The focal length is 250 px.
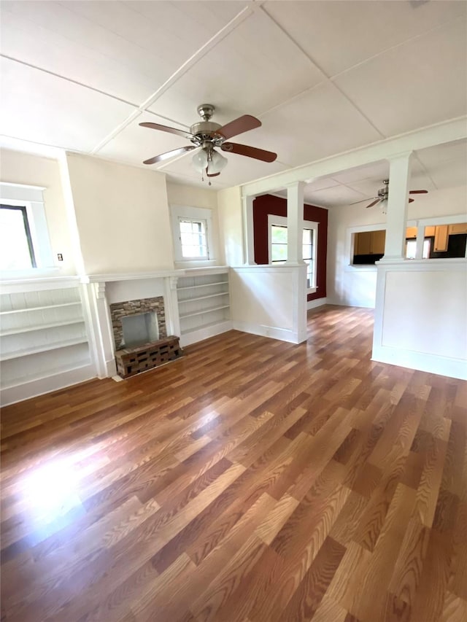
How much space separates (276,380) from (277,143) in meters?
2.71

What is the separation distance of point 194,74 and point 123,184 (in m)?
1.96

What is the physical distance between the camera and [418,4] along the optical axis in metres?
1.31

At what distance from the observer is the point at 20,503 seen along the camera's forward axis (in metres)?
1.60

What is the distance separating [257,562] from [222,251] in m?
4.43

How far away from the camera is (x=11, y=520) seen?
149 cm

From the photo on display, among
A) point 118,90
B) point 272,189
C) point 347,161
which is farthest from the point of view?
point 272,189

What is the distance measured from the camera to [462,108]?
2.28 m

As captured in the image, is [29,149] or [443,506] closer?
[443,506]

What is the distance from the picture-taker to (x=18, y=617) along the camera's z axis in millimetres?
1066

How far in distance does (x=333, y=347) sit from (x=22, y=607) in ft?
12.5

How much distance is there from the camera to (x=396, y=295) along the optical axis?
3117mm

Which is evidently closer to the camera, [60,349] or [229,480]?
[229,480]

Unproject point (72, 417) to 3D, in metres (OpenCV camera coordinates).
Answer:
(-1.58, 1.04, 2.48)

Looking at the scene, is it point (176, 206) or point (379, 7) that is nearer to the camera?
point (379, 7)

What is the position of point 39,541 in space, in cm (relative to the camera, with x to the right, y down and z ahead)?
(-105, 125, 137)

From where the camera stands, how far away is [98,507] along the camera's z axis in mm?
1537

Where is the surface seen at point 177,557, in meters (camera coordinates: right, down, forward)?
(-0.28, 1.23, 1.26)

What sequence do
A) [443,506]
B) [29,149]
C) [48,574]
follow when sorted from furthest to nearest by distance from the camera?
[29,149] > [443,506] > [48,574]

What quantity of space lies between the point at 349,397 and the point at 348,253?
513 centimetres

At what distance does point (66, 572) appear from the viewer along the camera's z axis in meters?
1.22

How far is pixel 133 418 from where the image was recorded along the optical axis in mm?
2400

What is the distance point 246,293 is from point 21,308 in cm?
328
